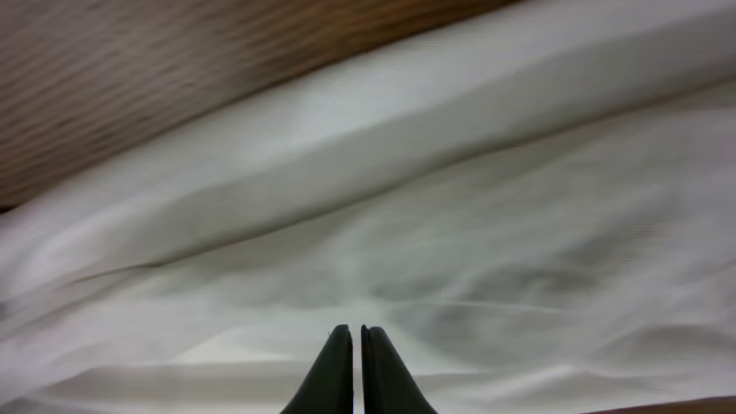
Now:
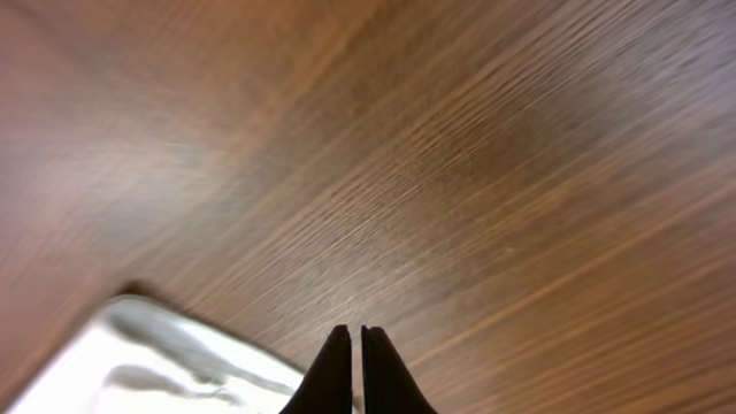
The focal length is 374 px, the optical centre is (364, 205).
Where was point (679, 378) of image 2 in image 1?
out of view
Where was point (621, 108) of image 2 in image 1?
out of view
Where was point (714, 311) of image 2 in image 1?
out of view
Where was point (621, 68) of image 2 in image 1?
out of view
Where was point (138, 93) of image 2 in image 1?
out of view
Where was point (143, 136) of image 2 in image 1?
out of view
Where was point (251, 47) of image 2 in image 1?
out of view
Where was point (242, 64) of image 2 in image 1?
out of view
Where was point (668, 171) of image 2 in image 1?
out of view
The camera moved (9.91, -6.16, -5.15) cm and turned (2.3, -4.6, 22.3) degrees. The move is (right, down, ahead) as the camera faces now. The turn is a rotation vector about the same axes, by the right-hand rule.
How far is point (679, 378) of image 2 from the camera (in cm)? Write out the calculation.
In image 1: out of view, so can't triangulate
Estimated depth: about 18.3 cm
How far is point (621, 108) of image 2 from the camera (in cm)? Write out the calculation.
In image 1: out of view, so can't triangulate
Estimated depth: about 11.4 cm
